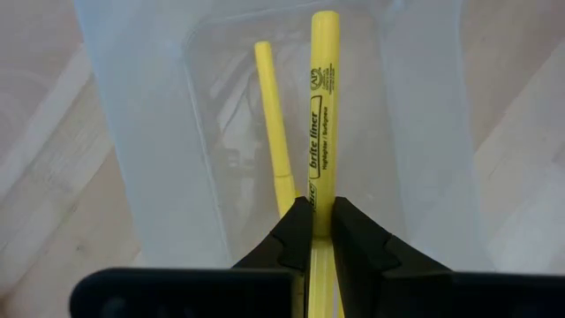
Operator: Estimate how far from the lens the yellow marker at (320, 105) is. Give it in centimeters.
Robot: 9.2 centimeters
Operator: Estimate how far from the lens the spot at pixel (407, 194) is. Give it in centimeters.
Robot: 18.7 centimeters
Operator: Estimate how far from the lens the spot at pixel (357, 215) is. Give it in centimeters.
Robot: 8.7 centimeters
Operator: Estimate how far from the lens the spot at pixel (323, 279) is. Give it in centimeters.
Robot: 9.2 centimeters
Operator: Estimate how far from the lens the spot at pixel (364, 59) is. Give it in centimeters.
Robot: 17.4 centimeters
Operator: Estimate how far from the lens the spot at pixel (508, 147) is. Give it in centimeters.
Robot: 19.1 centimeters
